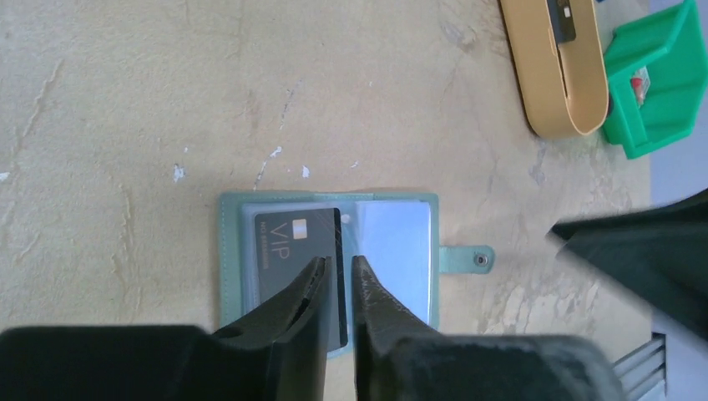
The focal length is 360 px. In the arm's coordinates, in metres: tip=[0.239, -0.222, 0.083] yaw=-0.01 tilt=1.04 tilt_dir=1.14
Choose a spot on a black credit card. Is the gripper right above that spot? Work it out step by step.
Black credit card: at (298, 236)
Where the gripper would land: (282, 256)
Offset right in the picture: about 0.009 m
Offset up in the picture: about 0.011 m
Picture right, in the arm's axes = (cos(yaw), sin(yaw)) = (cos(-0.01), sin(-0.01)) = (1.000, -0.010)
Picture up, in the arm's axes = (-sin(yaw), cos(yaw)) = (0.010, 1.000)
Move = offset right * picture right + offset up * picture up = 0.009 * (1.000, -0.010) + 0.011 * (0.010, 1.000) = (0.009, 0.011) m
Target = tip + move = (0.239, -0.222) + (0.009, 0.011) = (0.248, -0.211) m
Length of the move = sqrt(0.009^2 + 0.011^2) = 0.014 m
Lined up (within 0.02 m)? 0.014 < 0.02, so yes
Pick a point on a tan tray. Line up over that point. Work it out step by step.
Tan tray: at (563, 116)
Where the gripper would land: (282, 256)
Offset right in the picture: about 0.260 m
Offset up in the picture: about 0.120 m
Picture right, in the arm's axes = (cos(yaw), sin(yaw)) = (cos(-0.01), sin(-0.01)) = (1.000, -0.010)
Picture up, in the arm's axes = (-sin(yaw), cos(yaw)) = (0.010, 1.000)
Move = offset right * picture right + offset up * picture up = 0.260 * (1.000, -0.010) + 0.120 * (0.010, 1.000) = (0.261, 0.117) m
Target = tip + move = (0.239, -0.222) + (0.261, 0.117) = (0.500, -0.105) m
Length of the move = sqrt(0.261^2 + 0.117^2) = 0.286 m
Lined up before moving (within 0.02 m)? 0.286 >= 0.02, so no
